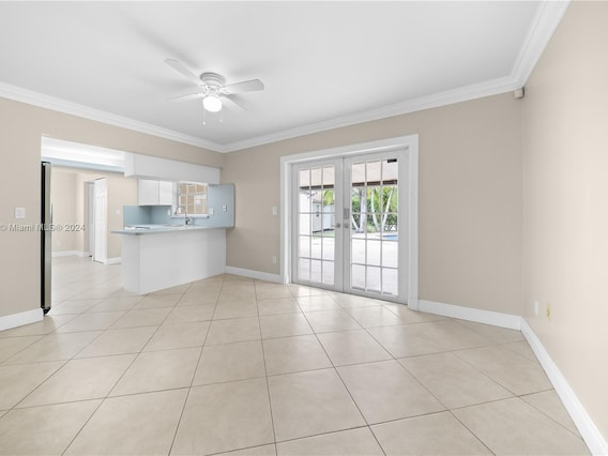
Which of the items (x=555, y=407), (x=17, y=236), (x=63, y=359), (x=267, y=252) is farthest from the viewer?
(x=267, y=252)

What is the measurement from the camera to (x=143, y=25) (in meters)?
1.75

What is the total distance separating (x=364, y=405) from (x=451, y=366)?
855 millimetres

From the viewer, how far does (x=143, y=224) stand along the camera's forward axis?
6419 millimetres

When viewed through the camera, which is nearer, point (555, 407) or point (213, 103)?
point (555, 407)

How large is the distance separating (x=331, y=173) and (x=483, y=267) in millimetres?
2219

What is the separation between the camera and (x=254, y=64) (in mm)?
2255

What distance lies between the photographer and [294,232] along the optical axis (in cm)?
433

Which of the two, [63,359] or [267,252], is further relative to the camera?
[267,252]

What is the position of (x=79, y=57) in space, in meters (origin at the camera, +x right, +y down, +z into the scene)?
(-1.90, -1.44, 2.08)

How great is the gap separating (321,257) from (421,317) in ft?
5.33

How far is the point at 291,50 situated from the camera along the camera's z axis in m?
2.10

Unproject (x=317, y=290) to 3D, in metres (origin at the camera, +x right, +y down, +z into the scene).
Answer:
(0.19, 0.96, 3.97)

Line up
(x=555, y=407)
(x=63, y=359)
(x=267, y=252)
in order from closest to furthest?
1. (x=555, y=407)
2. (x=63, y=359)
3. (x=267, y=252)

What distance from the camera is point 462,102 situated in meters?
2.86

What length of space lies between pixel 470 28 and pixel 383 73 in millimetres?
714

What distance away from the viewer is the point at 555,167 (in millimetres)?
1864

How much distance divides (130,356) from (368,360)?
191 cm

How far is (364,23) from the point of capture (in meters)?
1.82

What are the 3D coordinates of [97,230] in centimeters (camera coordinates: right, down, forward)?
(-519, 7, 620)

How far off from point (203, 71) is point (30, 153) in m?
2.13

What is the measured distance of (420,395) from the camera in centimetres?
167
